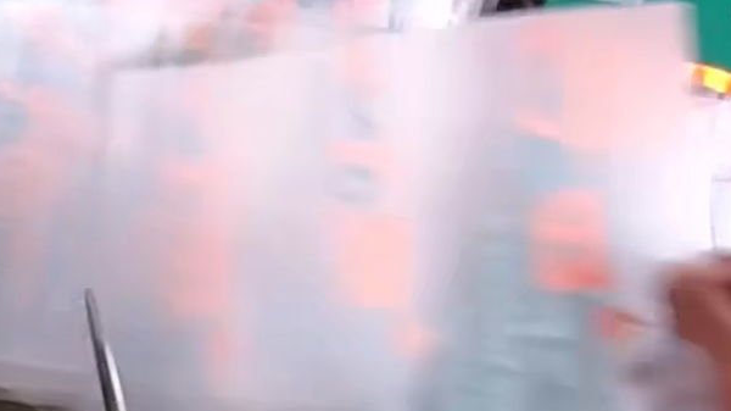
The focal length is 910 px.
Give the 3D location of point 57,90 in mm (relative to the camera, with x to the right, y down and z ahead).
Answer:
(-190, -70, 571)

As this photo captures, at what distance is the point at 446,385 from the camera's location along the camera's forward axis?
1.500ft

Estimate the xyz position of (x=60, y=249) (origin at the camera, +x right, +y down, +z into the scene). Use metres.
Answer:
(-0.172, 0.025, 0.513)

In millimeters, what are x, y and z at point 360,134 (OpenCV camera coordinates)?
(-3, -38, 508)

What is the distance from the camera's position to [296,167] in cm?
51.5

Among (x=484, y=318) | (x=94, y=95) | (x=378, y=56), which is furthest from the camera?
(x=94, y=95)

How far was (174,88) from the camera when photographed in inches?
22.10

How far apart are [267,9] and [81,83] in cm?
12.7

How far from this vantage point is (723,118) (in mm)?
574

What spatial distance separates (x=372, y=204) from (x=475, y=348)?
9.7 centimetres

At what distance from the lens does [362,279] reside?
48.4 cm

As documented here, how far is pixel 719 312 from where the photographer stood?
1.274 ft

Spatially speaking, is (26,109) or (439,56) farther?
(26,109)

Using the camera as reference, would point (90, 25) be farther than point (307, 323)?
Yes

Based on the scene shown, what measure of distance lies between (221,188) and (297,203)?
0.05 meters

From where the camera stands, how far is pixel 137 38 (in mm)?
591

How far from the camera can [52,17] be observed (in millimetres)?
601

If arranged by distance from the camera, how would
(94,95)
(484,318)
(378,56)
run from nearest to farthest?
(484,318) → (378,56) → (94,95)

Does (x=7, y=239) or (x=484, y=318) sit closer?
(x=484, y=318)

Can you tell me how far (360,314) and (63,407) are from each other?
166mm

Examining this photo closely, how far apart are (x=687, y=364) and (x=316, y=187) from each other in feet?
0.71

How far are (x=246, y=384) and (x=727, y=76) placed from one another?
36.2 centimetres

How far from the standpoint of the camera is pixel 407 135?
0.50m
